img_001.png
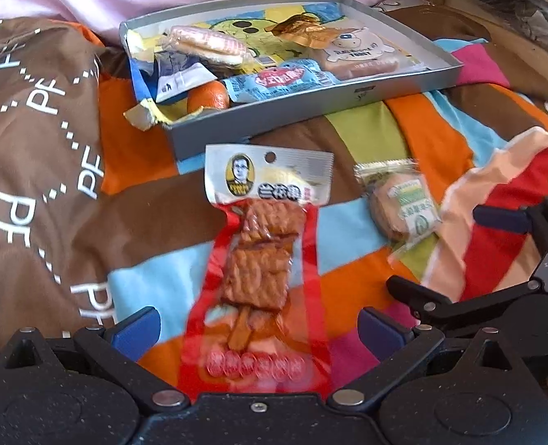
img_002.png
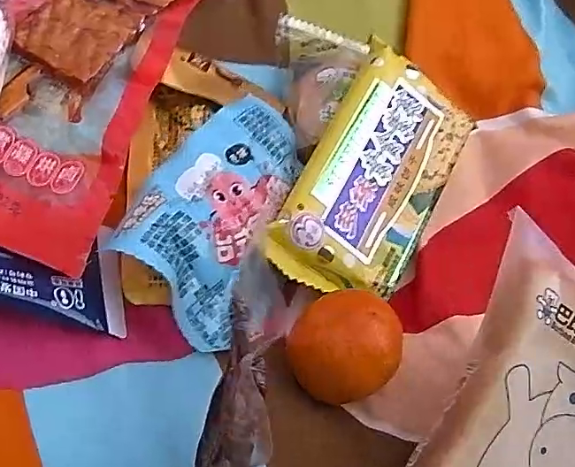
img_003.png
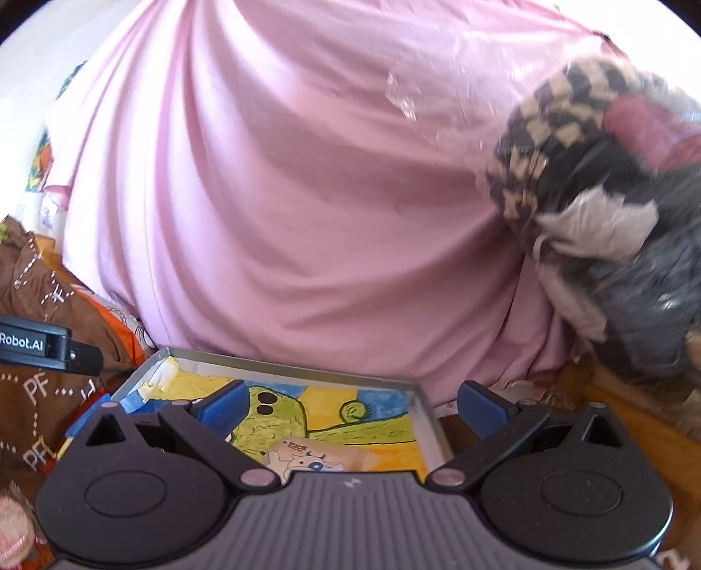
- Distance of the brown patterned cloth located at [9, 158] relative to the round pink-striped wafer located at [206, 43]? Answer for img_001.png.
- 174 millimetres.
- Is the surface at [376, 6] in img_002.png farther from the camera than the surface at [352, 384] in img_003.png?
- No.
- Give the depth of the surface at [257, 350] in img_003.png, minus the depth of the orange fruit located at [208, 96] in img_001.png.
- 211 millimetres.
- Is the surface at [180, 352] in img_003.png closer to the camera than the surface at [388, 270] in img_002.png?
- No.
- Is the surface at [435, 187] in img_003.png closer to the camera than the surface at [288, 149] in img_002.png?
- No.
